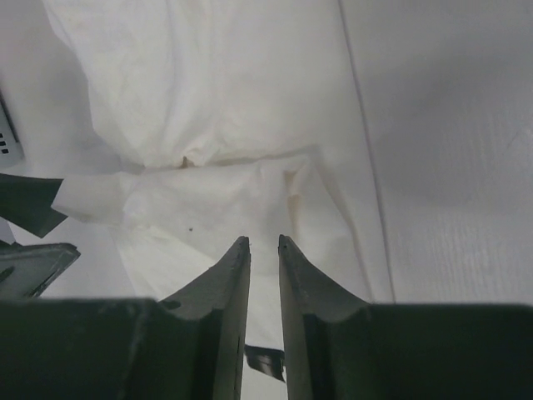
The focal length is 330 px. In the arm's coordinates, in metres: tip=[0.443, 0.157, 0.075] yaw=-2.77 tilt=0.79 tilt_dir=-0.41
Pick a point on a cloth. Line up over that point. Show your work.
Cloth: pixel (208, 92)
Going straight down, the gripper lands at: (316, 209)
Gap right in the picture ≈ -0.082 m
Gap up in the picture ≈ 0.064 m
Picture right, in the arm's axes = (cos(yaw), sin(yaw)) = (cos(-2.77), sin(-2.77)) = (-0.932, -0.363)
Picture up, in the arm's axes = (-sin(yaw), cos(yaw)) = (0.363, -0.932)
Move = gap right × picture right + gap up × picture up = -0.082 × (-0.932, -0.363) + 0.064 × (0.363, -0.932) = (0.100, -0.030) m
Target = tip + move = (0.443, 0.157) + (0.100, -0.030) = (0.543, 0.127) m
Length of the move = √(0.100² + (-0.030)²) = 0.104 m
Lined up to begin with (within 0.02 m)? 0.104 ≥ 0.02, so no
